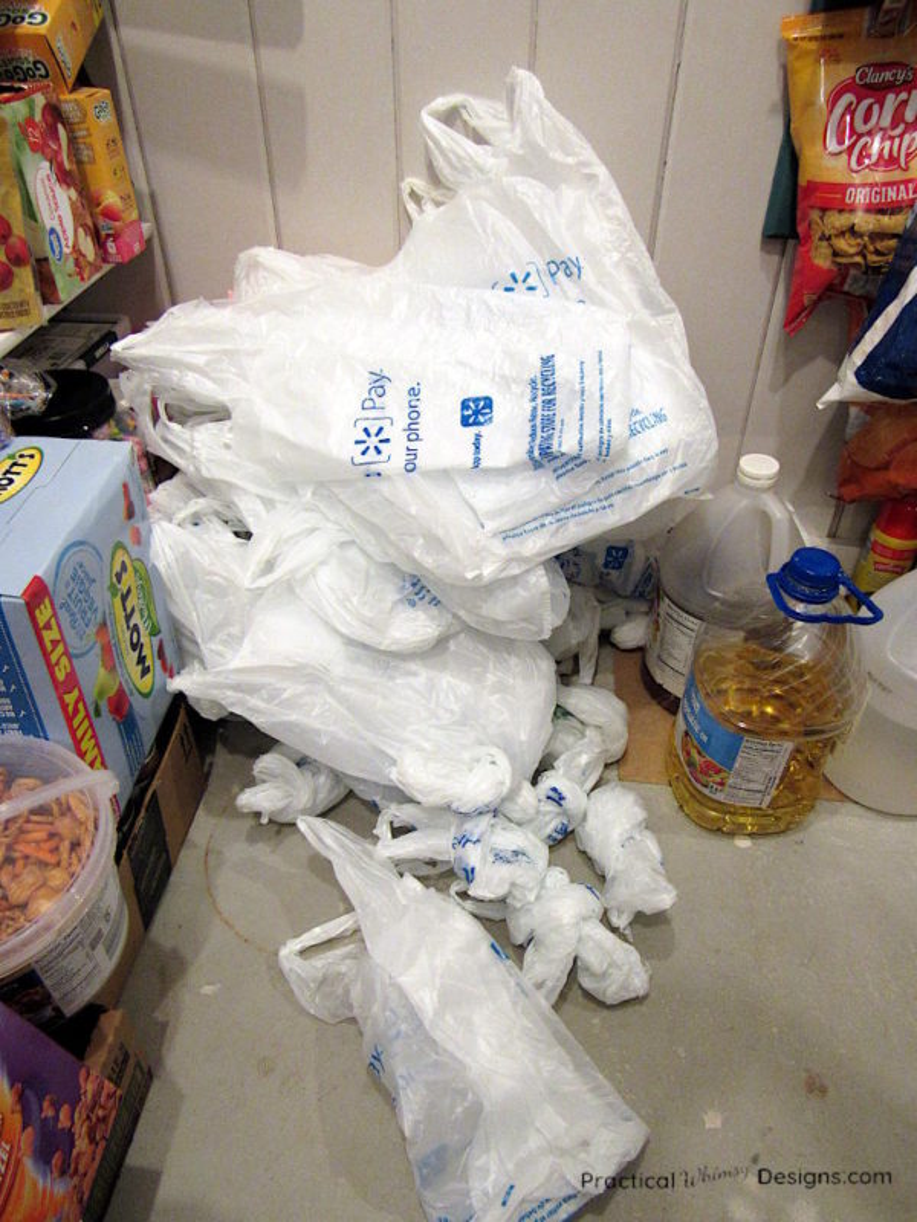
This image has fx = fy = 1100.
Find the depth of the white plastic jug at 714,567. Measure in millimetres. 1057
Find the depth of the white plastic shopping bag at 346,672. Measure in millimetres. 922
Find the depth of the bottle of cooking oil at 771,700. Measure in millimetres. 971
